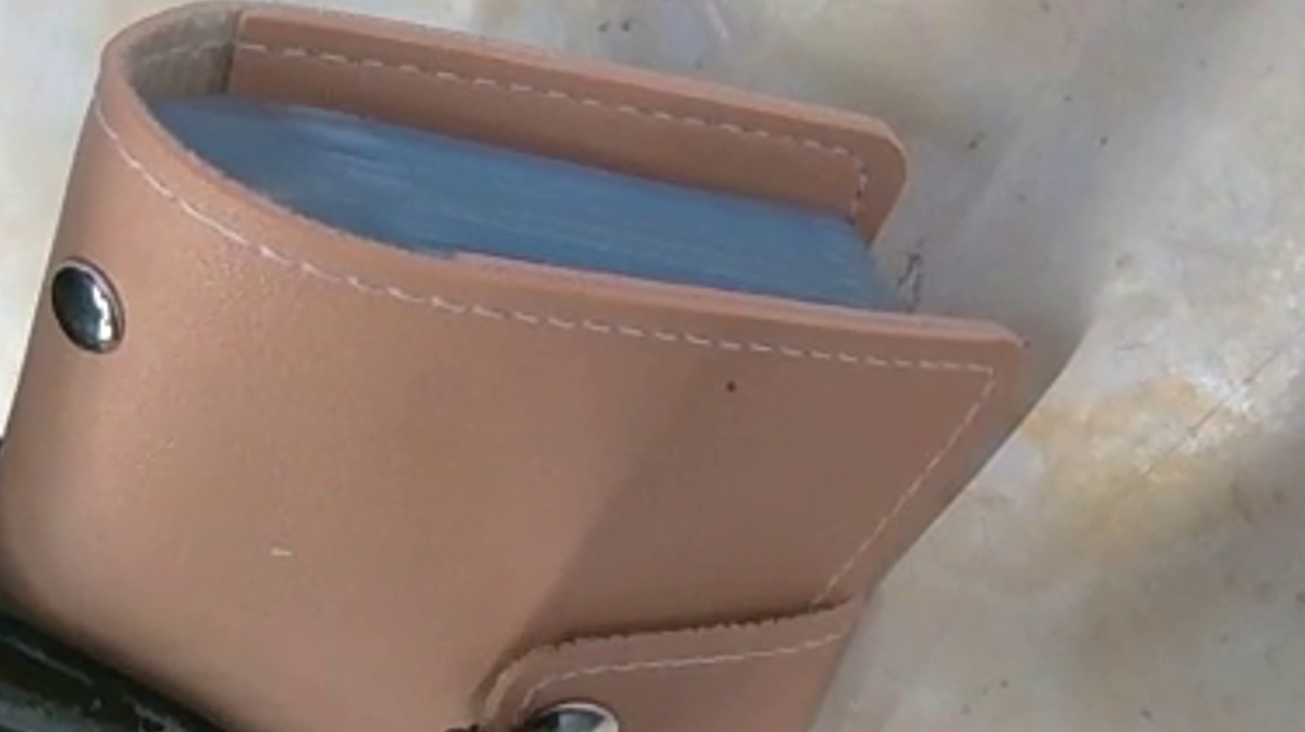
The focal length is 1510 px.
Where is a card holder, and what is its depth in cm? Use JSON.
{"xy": [432, 483], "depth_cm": 11.5}
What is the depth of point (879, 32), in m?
0.144
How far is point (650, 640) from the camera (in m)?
0.133
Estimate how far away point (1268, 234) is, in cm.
12.7
